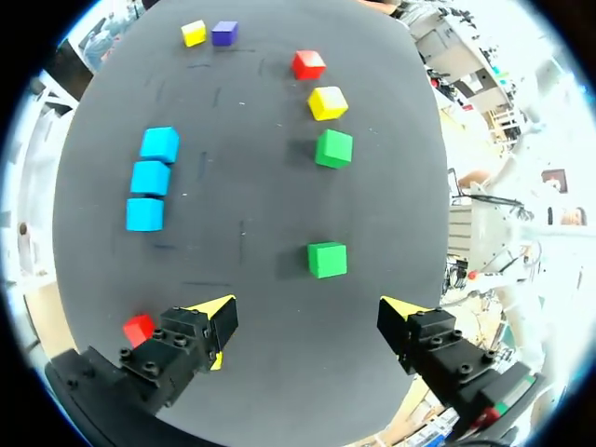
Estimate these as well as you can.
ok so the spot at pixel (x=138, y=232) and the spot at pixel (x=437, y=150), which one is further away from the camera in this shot It's the spot at pixel (x=437, y=150).
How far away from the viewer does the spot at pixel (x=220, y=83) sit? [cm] It's roughly 17.3 cm from the lens.
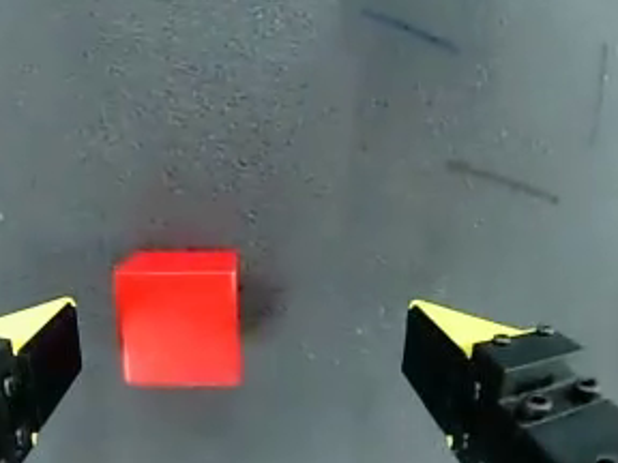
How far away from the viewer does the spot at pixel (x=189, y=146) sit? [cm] It's roughly 12.7 cm from the lens.
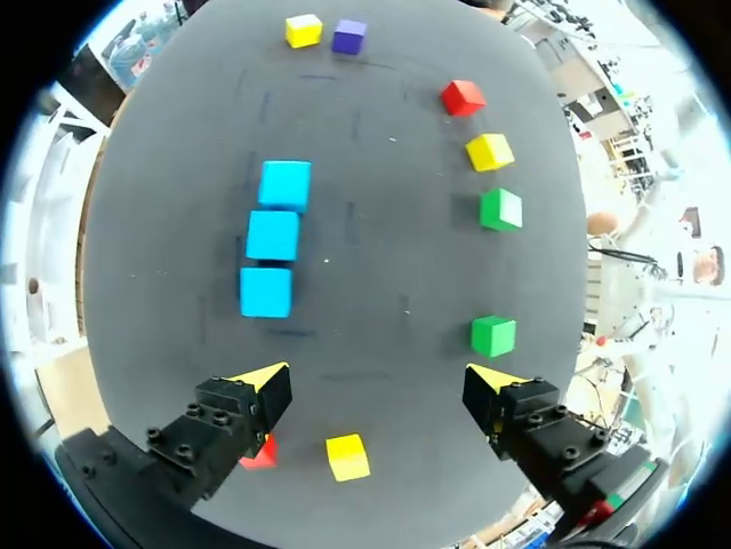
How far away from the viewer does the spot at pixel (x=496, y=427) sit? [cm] It's roughly 6.9 cm from the lens.
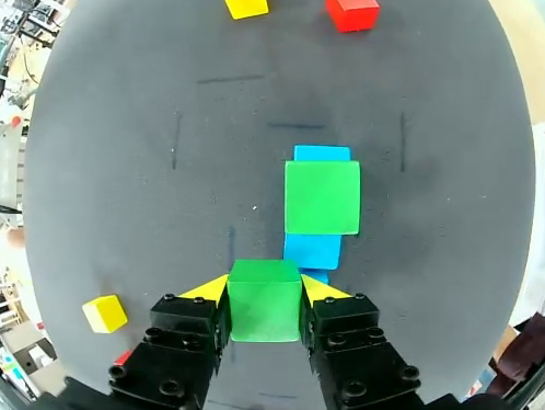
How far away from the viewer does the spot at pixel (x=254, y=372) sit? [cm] It's roughly 16.3 cm from the lens.
